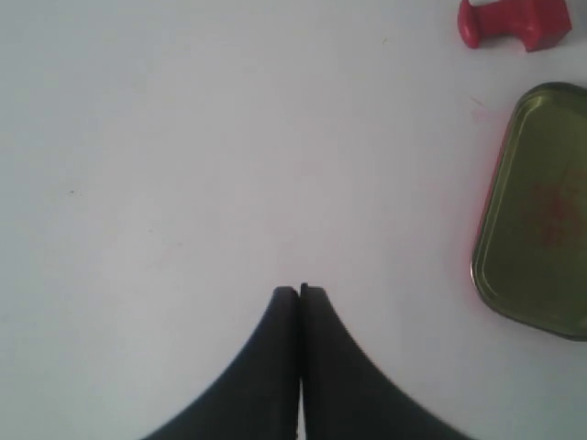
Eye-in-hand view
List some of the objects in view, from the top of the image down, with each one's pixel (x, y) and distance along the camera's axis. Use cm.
1. red plastic object: [539, 24], 26.0 cm
2. green metal tray: [529, 262], 25.5 cm

